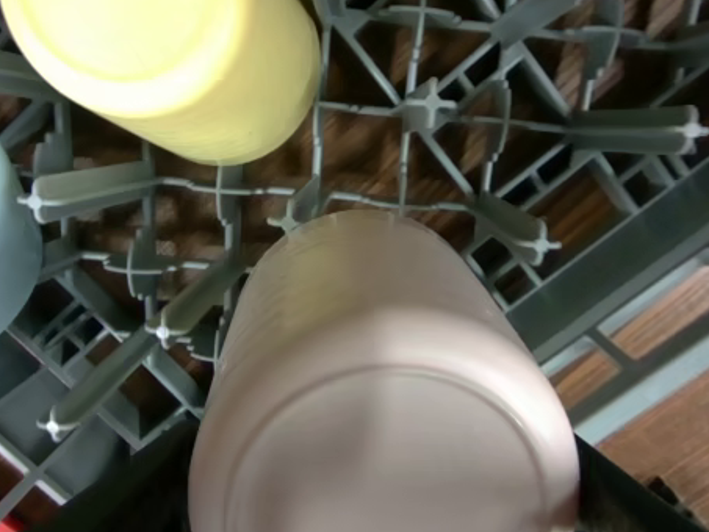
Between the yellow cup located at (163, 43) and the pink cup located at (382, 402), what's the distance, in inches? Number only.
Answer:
3.5
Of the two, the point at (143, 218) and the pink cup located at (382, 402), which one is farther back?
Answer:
point at (143, 218)
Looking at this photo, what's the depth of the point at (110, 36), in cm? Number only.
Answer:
11.0
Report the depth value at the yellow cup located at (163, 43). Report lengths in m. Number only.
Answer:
0.110
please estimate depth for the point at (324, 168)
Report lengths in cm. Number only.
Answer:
22.8
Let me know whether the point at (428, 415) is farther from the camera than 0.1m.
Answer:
no
